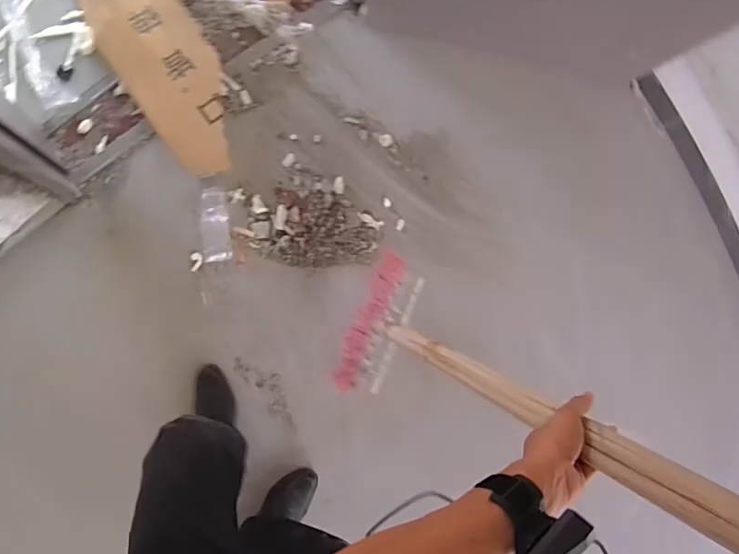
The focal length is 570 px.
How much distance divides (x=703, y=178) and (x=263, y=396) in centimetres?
144.6

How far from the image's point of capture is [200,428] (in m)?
0.71

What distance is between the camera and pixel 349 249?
4.272 ft

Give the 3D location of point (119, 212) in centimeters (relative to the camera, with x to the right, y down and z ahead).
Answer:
(-55.6, -14.7, 117.9)

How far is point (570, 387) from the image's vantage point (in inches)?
64.24

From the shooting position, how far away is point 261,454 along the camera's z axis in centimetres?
125.6

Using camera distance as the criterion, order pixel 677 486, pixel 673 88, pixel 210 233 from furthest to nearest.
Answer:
1. pixel 673 88
2. pixel 210 233
3. pixel 677 486

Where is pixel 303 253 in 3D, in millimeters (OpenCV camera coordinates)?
(-147, -52, 1272)

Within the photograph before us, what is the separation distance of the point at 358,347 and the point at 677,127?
1.19 metres

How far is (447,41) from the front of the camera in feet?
4.31

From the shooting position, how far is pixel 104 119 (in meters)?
1.18

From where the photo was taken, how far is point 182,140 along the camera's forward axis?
1.20m

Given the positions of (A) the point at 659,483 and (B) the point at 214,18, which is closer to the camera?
(A) the point at 659,483

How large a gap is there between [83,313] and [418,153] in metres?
0.87

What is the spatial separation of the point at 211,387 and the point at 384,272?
446 millimetres

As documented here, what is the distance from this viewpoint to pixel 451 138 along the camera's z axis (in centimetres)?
138.7

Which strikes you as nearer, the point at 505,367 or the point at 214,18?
the point at 214,18

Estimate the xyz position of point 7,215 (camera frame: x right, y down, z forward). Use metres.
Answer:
(-0.705, -0.126, 0.948)

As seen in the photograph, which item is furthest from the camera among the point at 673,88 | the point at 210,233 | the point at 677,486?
the point at 673,88

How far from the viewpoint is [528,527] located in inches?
15.73

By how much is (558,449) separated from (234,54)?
1137 mm

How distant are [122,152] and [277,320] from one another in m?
0.52
